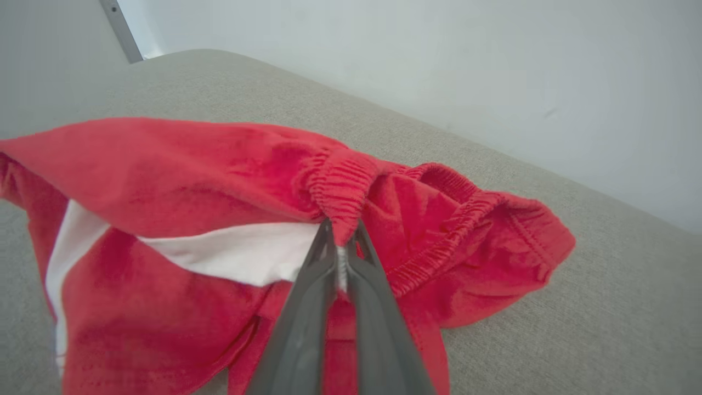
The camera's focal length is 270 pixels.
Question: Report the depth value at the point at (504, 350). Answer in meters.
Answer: 0.126 m from the camera.

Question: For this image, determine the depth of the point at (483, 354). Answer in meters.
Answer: 0.125 m.

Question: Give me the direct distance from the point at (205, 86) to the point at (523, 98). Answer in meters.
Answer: Somewhere around 0.418 m.

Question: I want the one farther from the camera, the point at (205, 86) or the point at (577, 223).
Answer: It would be the point at (205, 86).

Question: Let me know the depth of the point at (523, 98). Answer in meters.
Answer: Estimated at 0.352 m.

